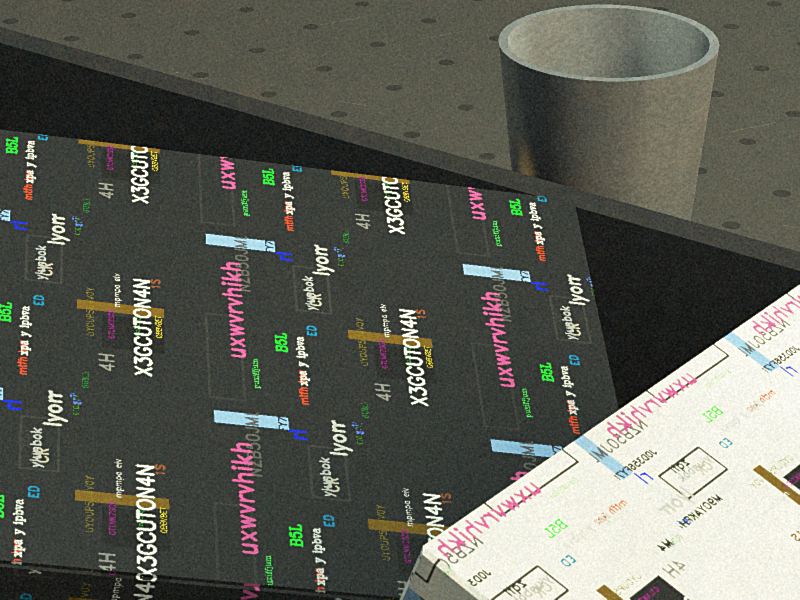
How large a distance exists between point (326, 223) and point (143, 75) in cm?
20.1

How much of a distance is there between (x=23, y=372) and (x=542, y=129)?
255mm

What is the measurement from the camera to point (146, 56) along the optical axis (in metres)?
1.15

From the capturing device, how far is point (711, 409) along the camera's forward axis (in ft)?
1.66

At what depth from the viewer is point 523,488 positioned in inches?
18.65

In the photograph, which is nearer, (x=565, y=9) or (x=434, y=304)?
(x=434, y=304)

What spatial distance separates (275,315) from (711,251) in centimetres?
15.4

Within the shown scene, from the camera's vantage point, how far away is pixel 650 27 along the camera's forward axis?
911 mm

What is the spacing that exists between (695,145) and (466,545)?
0.44m

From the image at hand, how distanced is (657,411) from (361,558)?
15.5 centimetres

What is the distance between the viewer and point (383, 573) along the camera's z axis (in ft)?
2.09

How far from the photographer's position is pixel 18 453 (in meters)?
0.64

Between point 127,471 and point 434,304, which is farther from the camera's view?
point 434,304

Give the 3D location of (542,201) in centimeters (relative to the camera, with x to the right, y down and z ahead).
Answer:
(3.9, -2.7, 76.5)

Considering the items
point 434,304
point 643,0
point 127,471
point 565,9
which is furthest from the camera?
point 643,0

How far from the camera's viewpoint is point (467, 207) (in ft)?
2.48

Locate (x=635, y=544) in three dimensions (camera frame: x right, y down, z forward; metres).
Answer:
(0.040, 0.041, 0.472)

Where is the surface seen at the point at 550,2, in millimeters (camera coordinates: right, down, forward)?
(65, -128, 1205)

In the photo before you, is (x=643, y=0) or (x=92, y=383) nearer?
(x=92, y=383)

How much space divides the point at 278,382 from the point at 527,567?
0.754ft

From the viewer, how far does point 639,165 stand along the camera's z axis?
869 millimetres

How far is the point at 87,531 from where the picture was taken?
62.8 centimetres

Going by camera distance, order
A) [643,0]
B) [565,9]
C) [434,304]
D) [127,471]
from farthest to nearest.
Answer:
1. [643,0]
2. [565,9]
3. [434,304]
4. [127,471]
